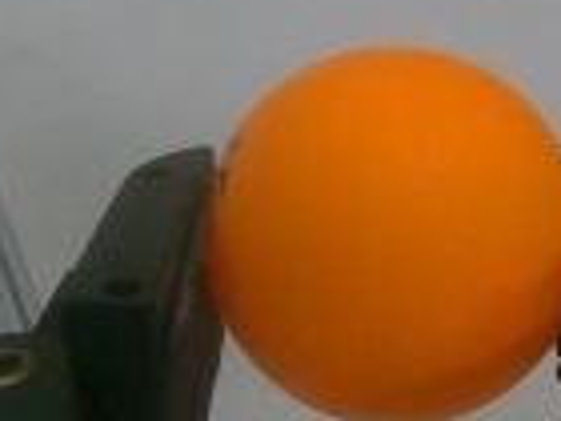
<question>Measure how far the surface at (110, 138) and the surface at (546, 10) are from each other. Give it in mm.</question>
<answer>163 mm</answer>
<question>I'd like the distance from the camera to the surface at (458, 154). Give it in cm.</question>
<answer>6.9 cm</answer>
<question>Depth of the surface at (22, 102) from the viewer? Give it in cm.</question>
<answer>23.2 cm</answer>
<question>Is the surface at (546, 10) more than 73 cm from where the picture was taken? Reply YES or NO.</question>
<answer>NO</answer>
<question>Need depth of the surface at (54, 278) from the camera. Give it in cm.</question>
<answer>20.8 cm</answer>
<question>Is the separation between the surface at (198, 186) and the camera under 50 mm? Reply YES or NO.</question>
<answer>NO</answer>
